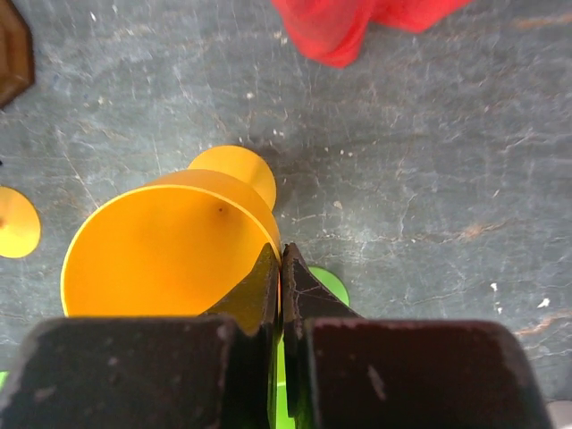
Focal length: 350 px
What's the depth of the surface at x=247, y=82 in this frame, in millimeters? around 299 mm
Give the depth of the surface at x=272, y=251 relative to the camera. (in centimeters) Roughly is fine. around 13 cm
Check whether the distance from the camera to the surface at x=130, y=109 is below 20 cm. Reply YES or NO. NO
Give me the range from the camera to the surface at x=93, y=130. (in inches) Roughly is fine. around 13 in
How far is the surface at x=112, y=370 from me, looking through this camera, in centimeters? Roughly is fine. around 3 cm
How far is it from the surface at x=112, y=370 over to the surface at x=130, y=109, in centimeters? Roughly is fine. around 33 cm
